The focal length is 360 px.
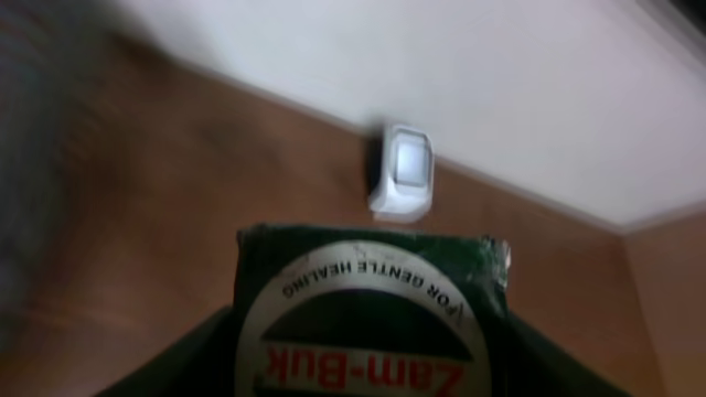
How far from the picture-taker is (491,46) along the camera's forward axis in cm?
45.0

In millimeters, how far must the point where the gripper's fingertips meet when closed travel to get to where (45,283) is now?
401

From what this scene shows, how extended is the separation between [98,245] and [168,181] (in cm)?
10.5

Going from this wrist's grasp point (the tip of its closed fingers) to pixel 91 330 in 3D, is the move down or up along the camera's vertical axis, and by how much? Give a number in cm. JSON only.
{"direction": "down", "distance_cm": 9.7}

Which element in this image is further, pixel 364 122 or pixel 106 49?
pixel 364 122

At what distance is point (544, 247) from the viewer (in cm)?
81.1

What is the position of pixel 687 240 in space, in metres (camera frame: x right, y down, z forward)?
(0.819, 0.103, 0.873)

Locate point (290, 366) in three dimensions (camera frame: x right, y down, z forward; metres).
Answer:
(-0.014, 0.035, 0.075)

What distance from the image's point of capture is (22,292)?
13.35 inches

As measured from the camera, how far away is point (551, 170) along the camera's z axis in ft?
2.272

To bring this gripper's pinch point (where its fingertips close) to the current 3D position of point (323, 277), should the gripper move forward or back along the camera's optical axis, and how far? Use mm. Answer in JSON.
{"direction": "back", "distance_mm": 17}

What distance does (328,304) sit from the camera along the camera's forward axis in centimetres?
7.7

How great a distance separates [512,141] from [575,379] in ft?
2.033

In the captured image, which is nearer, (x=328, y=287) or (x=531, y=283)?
(x=328, y=287)

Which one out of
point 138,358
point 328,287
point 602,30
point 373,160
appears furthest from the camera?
point 373,160

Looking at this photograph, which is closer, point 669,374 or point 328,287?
point 328,287

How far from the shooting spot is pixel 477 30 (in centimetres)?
43.1

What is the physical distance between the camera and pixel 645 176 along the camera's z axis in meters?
0.697

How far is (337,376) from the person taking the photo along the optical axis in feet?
0.242

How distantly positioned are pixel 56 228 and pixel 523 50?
577 mm

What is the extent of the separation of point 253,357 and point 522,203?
2.779 ft

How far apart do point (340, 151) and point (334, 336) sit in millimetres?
545

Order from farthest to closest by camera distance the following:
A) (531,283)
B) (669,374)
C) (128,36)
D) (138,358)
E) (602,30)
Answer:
(669,374) > (531,283) > (128,36) > (602,30) > (138,358)

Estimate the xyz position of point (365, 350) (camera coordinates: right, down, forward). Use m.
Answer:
(0.002, 0.031, 0.075)

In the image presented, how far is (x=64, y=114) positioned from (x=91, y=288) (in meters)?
0.210

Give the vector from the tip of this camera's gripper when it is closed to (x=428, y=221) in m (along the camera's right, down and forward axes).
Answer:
(0.134, 0.006, 0.559)

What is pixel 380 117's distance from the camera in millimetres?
578
